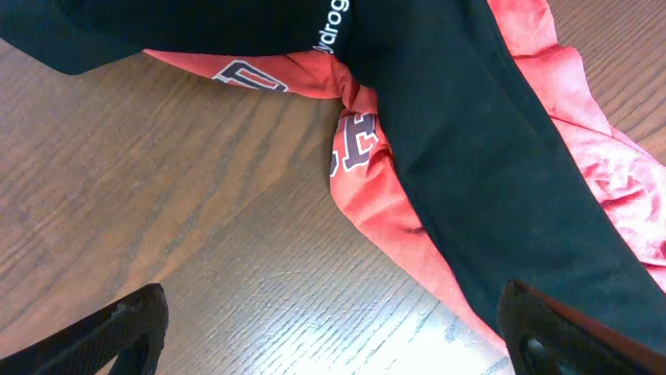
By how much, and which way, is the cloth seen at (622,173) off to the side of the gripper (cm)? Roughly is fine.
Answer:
22 centimetres right
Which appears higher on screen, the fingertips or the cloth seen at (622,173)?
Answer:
the cloth seen at (622,173)
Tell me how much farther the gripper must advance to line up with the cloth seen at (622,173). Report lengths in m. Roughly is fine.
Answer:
around 0.16 metres
